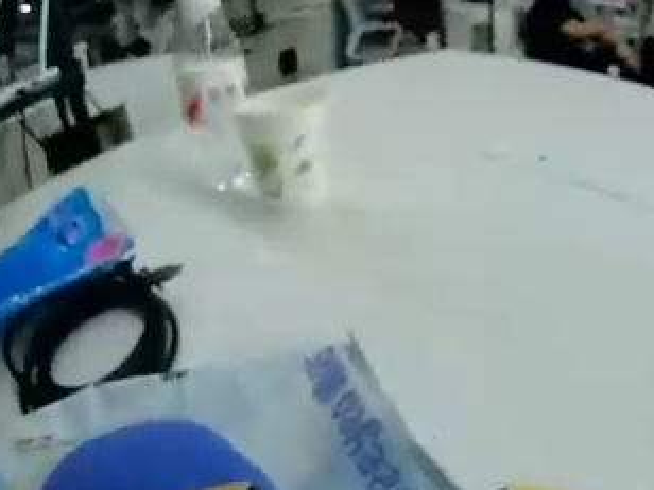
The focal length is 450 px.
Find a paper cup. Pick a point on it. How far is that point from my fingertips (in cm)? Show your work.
Where the fingertips would meet: at (411, 479), depth: about 12.8 cm
Paper cup: at (283, 121), depth: about 28.2 cm
Ahead = object depth - fingertip depth = 28.2 - 12.8 = 15.4 cm
Right of the fingertips: about -7.2 cm
Down from the fingertips: about -17.1 cm
Straight-line distance = sqrt(ahead^2 + right^2 + down^2) = sqrt(15.4^2 + (-7.2)^2 + (-17.1)^2) = 24.1 cm
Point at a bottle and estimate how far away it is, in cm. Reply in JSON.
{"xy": [211, 64], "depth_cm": 30.7}
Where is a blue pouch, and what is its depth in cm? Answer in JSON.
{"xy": [79, 238], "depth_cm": 26.0}
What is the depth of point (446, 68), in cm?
77.4
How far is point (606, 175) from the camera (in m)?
0.356
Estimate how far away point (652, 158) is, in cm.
39.3
